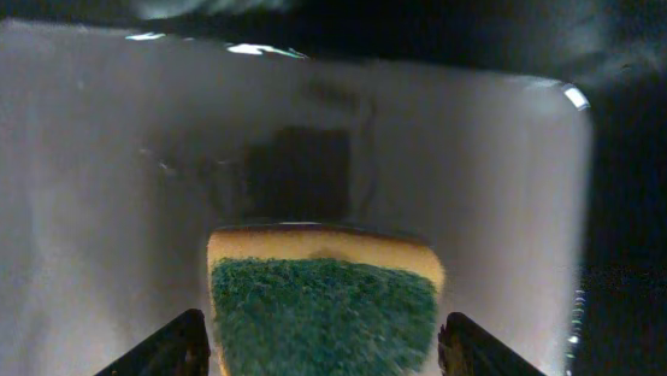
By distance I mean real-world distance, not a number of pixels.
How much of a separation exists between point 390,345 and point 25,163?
0.102m

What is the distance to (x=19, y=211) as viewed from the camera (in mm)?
99

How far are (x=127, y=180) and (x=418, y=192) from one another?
0.080 meters

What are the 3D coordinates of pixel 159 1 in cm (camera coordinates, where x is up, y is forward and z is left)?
(4.3, 9.0, 4.1)

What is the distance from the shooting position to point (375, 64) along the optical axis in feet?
0.359

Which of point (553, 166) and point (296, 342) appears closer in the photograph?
point (296, 342)

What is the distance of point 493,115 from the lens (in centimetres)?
11.4

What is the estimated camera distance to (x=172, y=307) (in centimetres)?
10.6

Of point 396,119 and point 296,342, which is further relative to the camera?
point 396,119

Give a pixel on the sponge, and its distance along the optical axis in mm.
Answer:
(322, 301), 84 mm

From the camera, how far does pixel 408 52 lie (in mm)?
106

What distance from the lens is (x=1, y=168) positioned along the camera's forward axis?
98 mm

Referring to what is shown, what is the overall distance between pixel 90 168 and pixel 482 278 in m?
0.114

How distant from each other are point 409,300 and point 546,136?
67mm

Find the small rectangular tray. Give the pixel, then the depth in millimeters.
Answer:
(57,193), 100 millimeters

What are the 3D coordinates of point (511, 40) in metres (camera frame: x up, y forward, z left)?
(0.036, 0.097, -0.044)

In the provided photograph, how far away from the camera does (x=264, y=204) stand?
0.352 ft

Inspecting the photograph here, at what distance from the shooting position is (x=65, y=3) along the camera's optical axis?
0.091 meters
